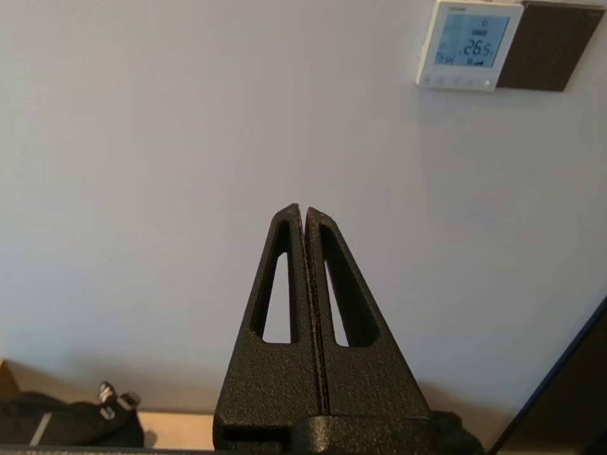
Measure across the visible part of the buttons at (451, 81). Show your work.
Actual size: about 8.2 cm
Endpoints: (420, 79), (495, 84)
Size in the image = sqrt((495 - 420)^2 + (84 - 79)^2) = 75 px
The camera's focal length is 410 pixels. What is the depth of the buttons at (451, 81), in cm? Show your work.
Distance from the camera = focal length * actual size / size in the image = 410 * 8.2 / 75 = 44.8 cm
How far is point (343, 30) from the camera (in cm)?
43.2
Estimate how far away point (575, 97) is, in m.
0.471
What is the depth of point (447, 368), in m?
0.761
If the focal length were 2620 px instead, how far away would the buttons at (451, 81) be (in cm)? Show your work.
Distance from the camera = focal length * actual size / size in the image = 2620 * 8.2 / 75 = 286.5 cm
